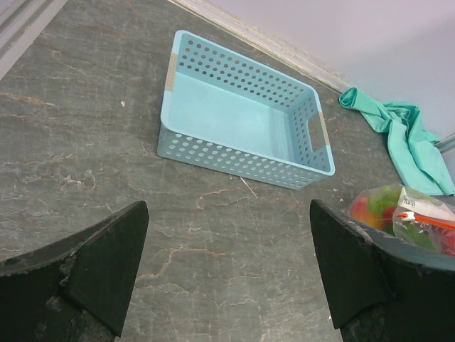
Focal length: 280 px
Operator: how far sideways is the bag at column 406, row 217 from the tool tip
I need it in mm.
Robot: Right by 241 millimeters
